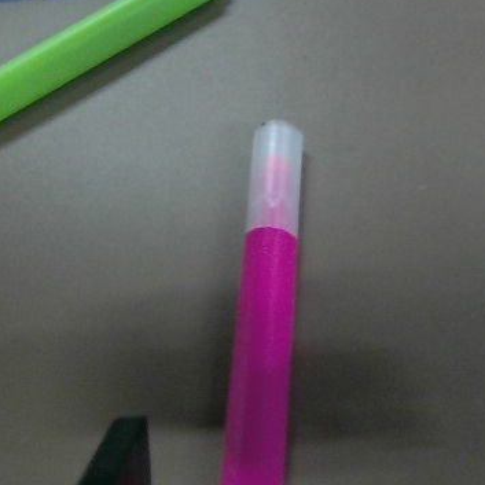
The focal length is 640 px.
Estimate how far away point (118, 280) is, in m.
0.191
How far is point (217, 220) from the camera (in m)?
0.198
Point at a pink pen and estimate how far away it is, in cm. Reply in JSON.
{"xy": [254, 444], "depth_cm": 16.1}
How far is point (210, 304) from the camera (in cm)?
18.7
